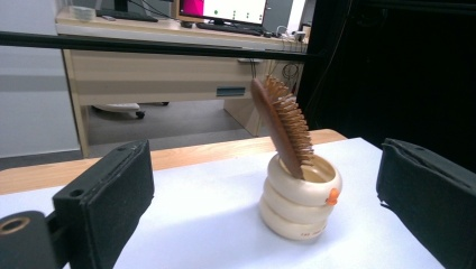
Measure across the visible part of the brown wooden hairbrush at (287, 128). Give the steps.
Physical size ≈ 10.8 cm
Edge pixels: (265, 82), (305, 164)
Size in pixels = √((305 − 265)² + (164 − 82)²) = 91 px
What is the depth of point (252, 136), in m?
1.93
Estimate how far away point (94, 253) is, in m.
0.06
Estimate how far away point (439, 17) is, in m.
1.09
